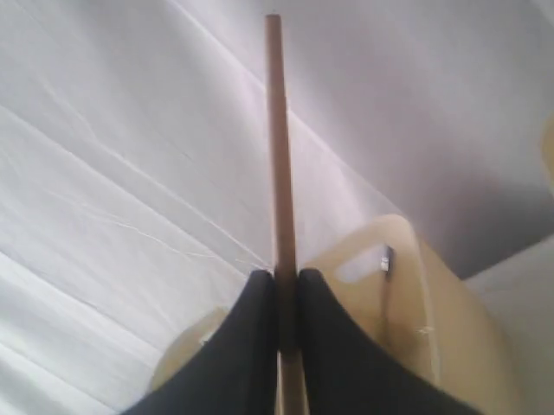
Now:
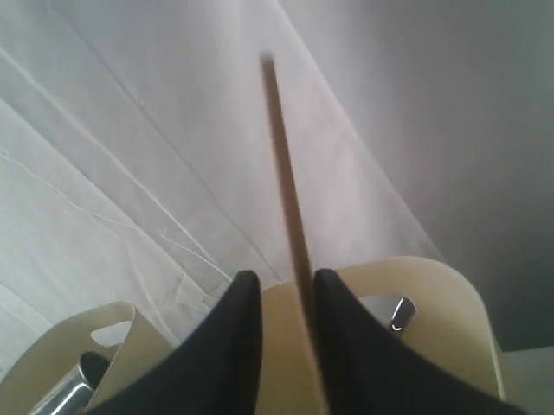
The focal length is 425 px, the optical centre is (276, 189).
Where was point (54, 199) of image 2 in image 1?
[156, 246]
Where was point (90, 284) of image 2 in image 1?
[185, 309]
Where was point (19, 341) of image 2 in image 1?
[131, 377]
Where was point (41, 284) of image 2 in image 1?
[148, 318]
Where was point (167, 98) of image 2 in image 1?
[224, 161]
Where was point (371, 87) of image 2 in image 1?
[343, 129]
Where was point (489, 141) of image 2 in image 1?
[419, 144]
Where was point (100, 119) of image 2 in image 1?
[184, 184]
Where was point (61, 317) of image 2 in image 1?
[164, 345]
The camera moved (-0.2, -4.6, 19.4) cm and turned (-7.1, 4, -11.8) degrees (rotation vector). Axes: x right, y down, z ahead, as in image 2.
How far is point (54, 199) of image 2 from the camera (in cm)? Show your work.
Match in image 1: (156, 246)
Lens distortion: small
With the camera's turn undone = (156, 246) rotated by (7.1, -4, 11.8) degrees = (120, 165)
Shift in x = 120 − 54 = 66 px
Pixels from centre = 120 − 276 = -156 px
Depth = (focal length × move right − pixels from centre × move ahead) ÷ shift = (425 × (-0.2) − (-156) × 19.4) ÷ 66 = (-85 − (-3026.4)) ÷ 66 = 2941.4 ÷ 66 = 44.6 cm
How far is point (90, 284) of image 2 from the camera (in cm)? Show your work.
Match in image 1: (185, 309)
Lens distortion: small
With the camera's turn undone = (185, 309) rotated by (7.1, -4, 11.8) degrees = (139, 232)
Shift in y = 232 − 284 = -52 px
Pixels from centre = 232 − 189 = 43 px
Depth = (focal length × move down − pixels from centre × move ahead) ÷ shift = (425 × (-4.6) − 43 × 19.4) ÷ (-52) = (-1955 − 834.2) ÷ (-52) = -2789.2 ÷ (-52) = 53.6 cm
